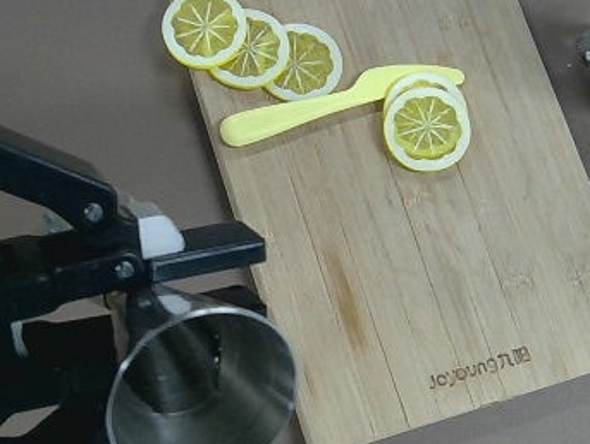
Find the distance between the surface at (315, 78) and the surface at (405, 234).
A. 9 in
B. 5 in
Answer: B. 5 in
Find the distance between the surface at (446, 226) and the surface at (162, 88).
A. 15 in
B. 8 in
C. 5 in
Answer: B. 8 in
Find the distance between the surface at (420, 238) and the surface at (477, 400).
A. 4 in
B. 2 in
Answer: A. 4 in
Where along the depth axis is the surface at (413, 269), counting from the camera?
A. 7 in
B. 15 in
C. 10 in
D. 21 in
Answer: D. 21 in
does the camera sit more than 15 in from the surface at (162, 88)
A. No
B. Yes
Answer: B. Yes
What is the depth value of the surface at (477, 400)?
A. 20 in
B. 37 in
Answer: A. 20 in
